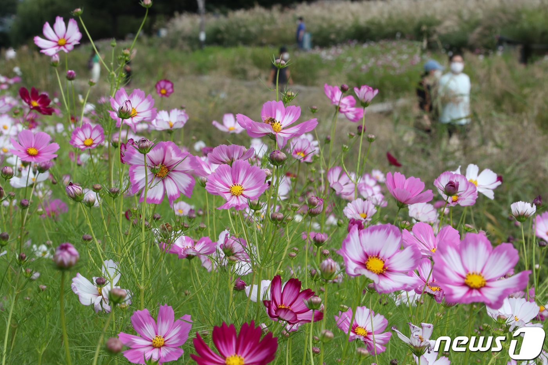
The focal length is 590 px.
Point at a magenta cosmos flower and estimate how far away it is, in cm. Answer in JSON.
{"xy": [477, 271], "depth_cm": 47.7}
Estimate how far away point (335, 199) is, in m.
0.87
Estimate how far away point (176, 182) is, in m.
0.61
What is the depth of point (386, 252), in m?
0.52
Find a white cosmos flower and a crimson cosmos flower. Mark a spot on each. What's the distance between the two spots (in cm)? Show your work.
White cosmos flower: at (97, 292), depth ≈ 62.9 cm
Crimson cosmos flower: at (36, 101), depth ≈ 92.3 cm
Difference in the image plane ≈ 30.6 cm
Depth difference = 92.3 − 62.9 = 29.4 cm
Distance = √(difference in the image plane² + depth difference²) = √(30.6² + 29.4²) = 42.4 cm
